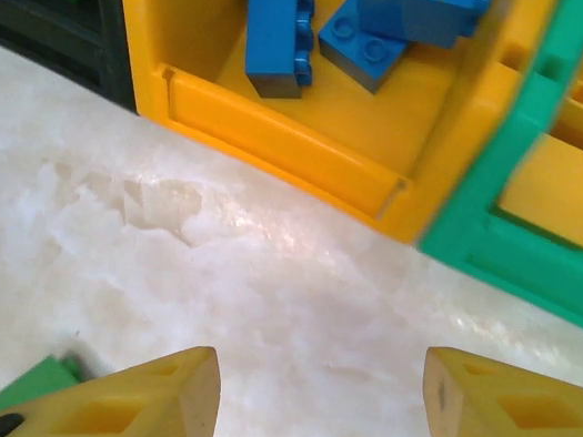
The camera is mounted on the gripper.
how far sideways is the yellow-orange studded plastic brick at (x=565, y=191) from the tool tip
About 8.7 centimetres right, I think.
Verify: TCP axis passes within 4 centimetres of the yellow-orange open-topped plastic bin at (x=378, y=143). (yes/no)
Yes.
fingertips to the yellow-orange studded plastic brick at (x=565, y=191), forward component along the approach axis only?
About 7.2 centimetres, forward only.
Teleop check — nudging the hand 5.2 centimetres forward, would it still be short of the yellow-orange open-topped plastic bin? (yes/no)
Yes.
